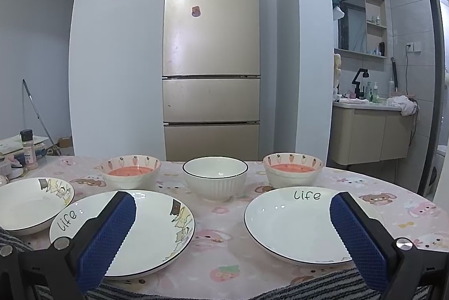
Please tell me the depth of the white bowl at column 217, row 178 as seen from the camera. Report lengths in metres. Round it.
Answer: 0.35 metres
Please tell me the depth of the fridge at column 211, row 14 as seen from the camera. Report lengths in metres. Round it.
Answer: 1.12 metres
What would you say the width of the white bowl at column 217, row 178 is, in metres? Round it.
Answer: 0.10 metres
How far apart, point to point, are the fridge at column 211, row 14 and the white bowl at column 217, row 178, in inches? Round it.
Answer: 40 inches
